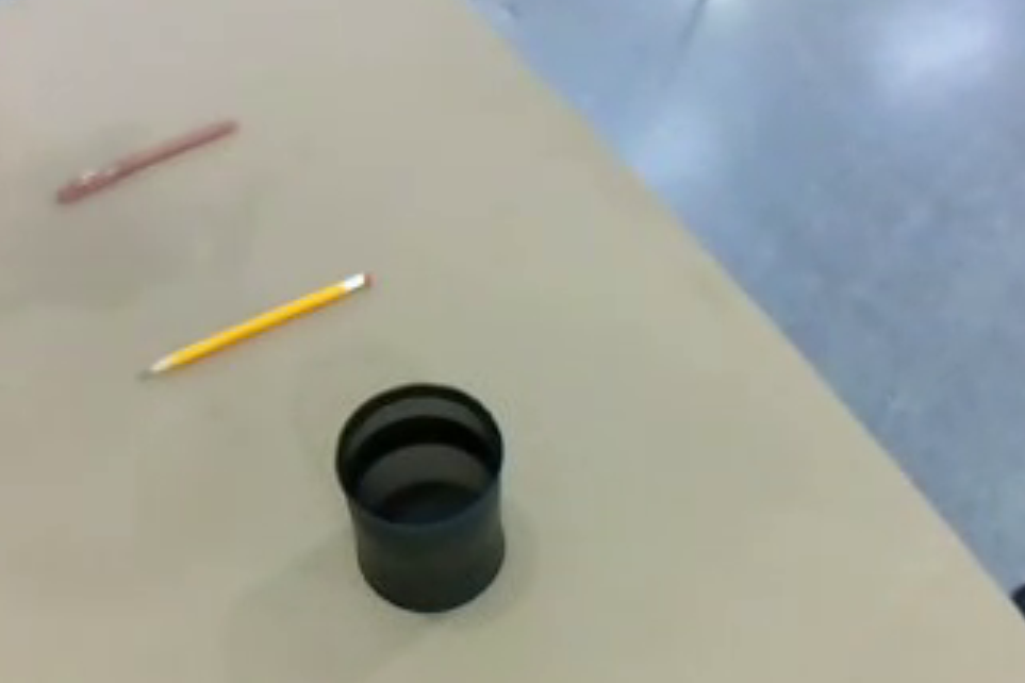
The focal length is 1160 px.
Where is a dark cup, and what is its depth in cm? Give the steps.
Position in the image: (423, 448)
Edge pixels: (419, 384), (419, 611)
Apparent span = 611 − 384 = 227 px
Physical span ≈ 12.1 cm
Depth = focal length × physical span / apparent span = 1160 × 12.1 / 227 = 61.8 cm
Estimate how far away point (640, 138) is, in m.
2.101
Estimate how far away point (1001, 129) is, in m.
2.092
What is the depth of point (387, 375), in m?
0.703
